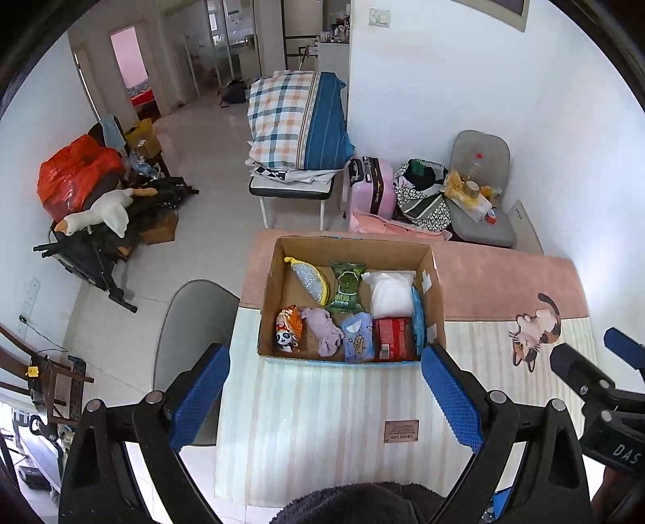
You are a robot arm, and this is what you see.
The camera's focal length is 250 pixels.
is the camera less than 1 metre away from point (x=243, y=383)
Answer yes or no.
Yes
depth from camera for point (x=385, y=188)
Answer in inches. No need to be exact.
Roughly 43 inches
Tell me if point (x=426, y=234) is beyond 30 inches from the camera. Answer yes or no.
Yes
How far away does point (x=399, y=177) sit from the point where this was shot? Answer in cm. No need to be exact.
Roughly 116 centimetres
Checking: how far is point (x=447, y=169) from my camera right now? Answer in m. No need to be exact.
Roughly 1.20 metres
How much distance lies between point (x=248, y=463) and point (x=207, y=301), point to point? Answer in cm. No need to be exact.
Roughly 36 centimetres
